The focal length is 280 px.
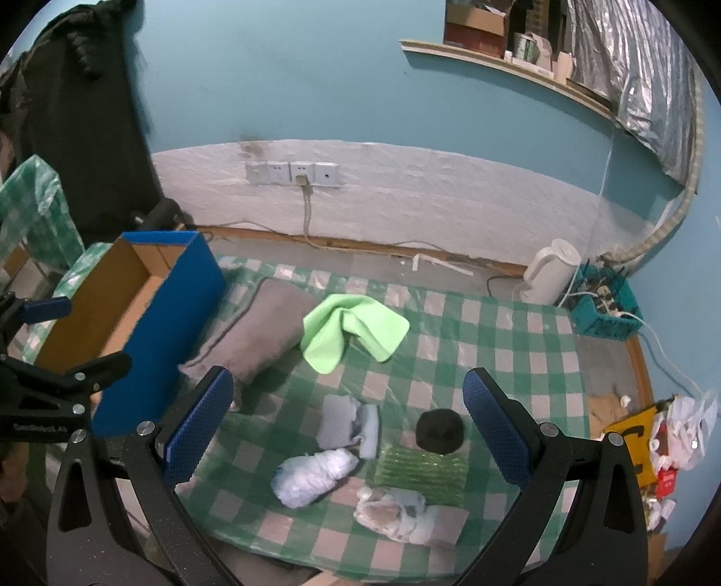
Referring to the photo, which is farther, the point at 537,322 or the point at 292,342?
the point at 537,322

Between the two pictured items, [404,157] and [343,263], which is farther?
[343,263]

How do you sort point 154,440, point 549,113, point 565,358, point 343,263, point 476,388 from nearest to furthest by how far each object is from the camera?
point 154,440 → point 476,388 → point 565,358 → point 549,113 → point 343,263

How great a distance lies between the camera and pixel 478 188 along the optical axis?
0.758 m

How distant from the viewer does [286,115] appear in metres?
0.707

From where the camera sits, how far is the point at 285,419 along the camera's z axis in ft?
1.007

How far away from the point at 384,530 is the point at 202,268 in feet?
1.279

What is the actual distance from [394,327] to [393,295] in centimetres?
5.0

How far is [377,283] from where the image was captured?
42.0 centimetres

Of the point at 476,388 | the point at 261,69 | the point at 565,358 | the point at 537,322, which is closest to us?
the point at 476,388

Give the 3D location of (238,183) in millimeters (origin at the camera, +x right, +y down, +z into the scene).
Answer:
(-411, -406, 926)

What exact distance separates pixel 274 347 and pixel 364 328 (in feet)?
0.387

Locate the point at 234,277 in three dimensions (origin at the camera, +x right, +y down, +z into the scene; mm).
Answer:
(-186, -24, 428)

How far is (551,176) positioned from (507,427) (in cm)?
91.4

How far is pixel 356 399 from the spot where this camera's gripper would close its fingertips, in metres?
0.223

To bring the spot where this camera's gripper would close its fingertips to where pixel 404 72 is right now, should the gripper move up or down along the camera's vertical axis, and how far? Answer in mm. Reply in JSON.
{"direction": "up", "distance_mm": 610}

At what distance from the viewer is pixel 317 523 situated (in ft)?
0.708

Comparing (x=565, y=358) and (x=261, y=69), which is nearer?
(x=565, y=358)

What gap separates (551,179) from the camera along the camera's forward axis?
65.0 centimetres

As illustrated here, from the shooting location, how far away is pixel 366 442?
0.918ft

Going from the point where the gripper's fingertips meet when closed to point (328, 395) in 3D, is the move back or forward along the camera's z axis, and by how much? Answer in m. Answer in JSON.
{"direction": "forward", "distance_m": 0.179}

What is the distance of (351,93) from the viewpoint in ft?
2.061

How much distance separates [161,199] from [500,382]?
4.505 ft

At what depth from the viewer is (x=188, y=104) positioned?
0.686 meters

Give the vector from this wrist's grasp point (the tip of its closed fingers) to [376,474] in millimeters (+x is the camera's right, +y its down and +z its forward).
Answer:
(29, 165, 130)

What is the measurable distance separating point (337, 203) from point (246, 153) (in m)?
0.372

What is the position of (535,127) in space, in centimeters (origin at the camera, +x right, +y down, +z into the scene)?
(53.1, -46.7, 55.4)
